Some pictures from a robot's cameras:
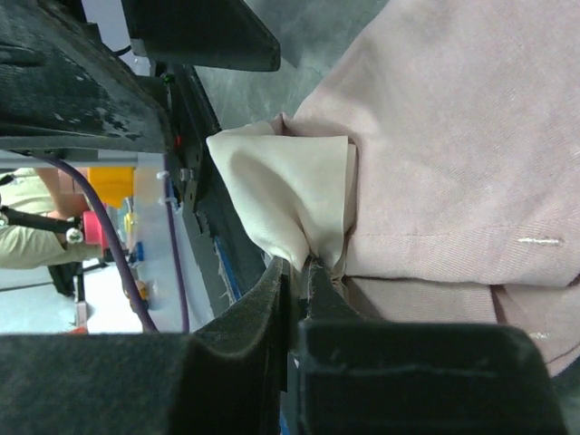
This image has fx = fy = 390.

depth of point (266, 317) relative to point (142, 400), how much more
2.2 inches.

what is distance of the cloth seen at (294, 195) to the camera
5.5 inches.

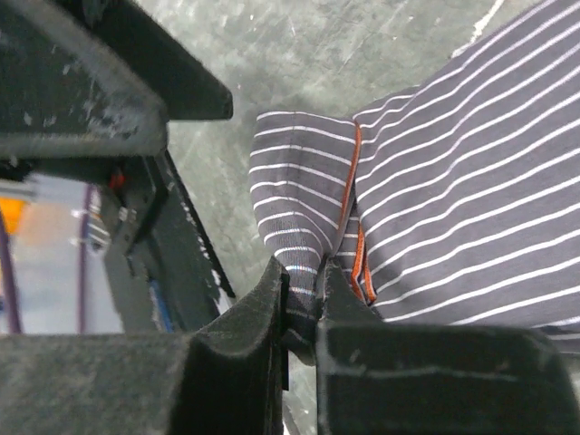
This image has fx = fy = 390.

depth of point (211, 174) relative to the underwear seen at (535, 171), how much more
6.1 inches.

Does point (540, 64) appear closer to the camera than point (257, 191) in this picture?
Yep.

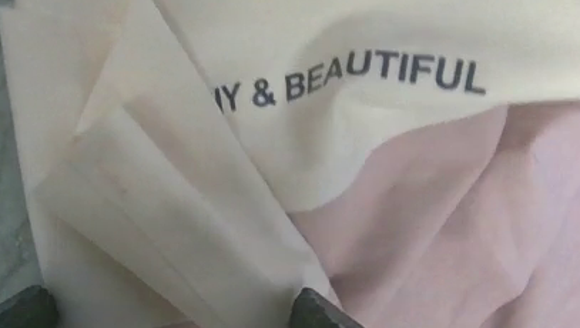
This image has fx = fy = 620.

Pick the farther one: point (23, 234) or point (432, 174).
Point (432, 174).

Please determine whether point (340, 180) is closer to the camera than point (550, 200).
Yep.

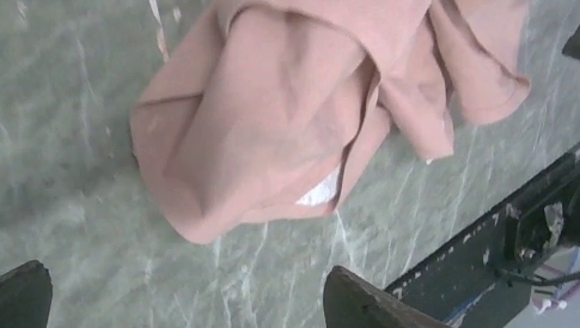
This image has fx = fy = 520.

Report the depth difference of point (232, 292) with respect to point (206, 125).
2.4 inches.

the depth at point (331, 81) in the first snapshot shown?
5.2 inches.

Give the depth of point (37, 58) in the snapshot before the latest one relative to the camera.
5.1 inches.

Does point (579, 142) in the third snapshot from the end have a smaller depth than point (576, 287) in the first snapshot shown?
Nope.

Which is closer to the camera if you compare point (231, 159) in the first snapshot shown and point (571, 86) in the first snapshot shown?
Point (571, 86) in the first snapshot shown.

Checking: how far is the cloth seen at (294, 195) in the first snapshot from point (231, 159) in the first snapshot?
1.1 inches.

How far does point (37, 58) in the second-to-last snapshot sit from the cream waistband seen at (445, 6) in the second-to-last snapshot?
3.5 inches.

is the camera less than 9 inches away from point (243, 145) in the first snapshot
Yep.

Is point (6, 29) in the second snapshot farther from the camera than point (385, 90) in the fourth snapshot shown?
Nope.

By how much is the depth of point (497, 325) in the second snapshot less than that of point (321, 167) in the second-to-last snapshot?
2.0 inches.

